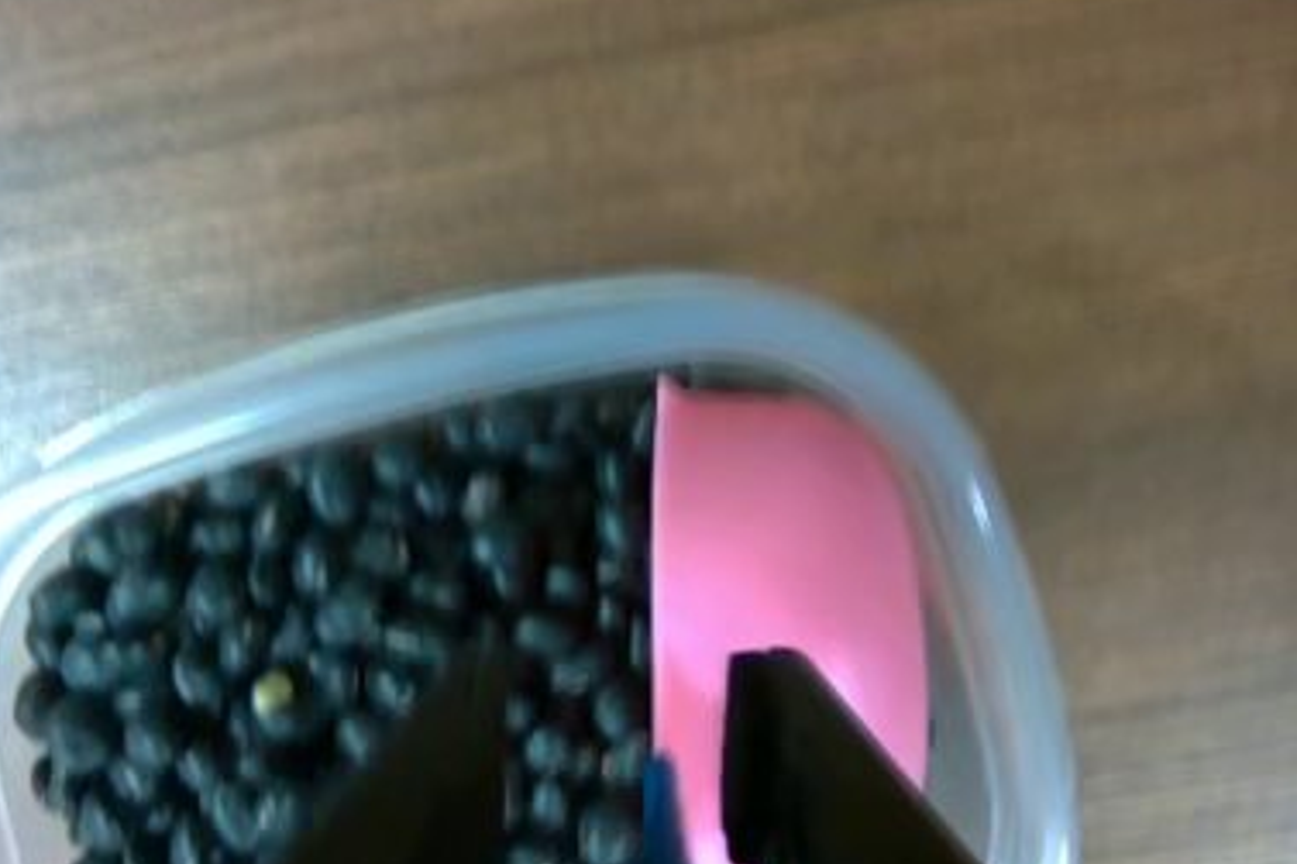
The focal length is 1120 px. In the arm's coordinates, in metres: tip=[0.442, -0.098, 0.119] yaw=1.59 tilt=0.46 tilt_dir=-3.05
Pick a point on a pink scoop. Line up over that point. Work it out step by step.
Pink scoop: pixel (786, 549)
Spot straight below the gripper: (648, 562)
Error right in the picture ≈ 0.019 m
Error up in the picture ≈ 0.002 m
Picture right, in the arm's axes = (cos(yaw), sin(yaw)) = (cos(1.59), sin(1.59)) = (-0.019, 1.000)
Picture up, in the arm's axes = (-sin(yaw), cos(yaw)) = (-1.000, -0.019)
Move = error right · picture right + error up · picture up = 0.019 · (-0.019, 1.000) + 0.002 · (-1.000, -0.019) = (-0.002, 0.019) m
Goal = tip + move = (0.442, -0.098) + (-0.002, 0.019) = (0.440, -0.079) m
Length of the move = √((-0.002)² + 0.019²) = 0.019 m
Lined up already (within 0.02 m)? 0.019 < 0.02, so yes
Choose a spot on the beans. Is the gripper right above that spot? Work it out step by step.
Beans: pixel (304, 638)
Spot straight below the gripper: (648, 562)
Error right in the picture ≈ -0.050 m
Error up in the picture ≈ -0.015 m
Picture right, in the arm's axes = (cos(yaw), sin(yaw)) = (cos(1.59), sin(1.59)) = (-0.019, 1.000)
Picture up, in the arm's axes = (-sin(yaw), cos(yaw)) = (-1.000, -0.019)
Move = error right · picture right + error up · picture up = -0.050 · (-0.019, 1.000) + (-0.015) · (-1.000, -0.019) = (0.016, -0.050) m
Goal = tip + move = (0.442, -0.098) + (0.016, -0.050) = (0.458, -0.148) m
Length of the move = √(0.016² + (-0.050)²) = 0.052 m
Lined up (within 0.02 m)? 0.052 ≥ 0.02, so no
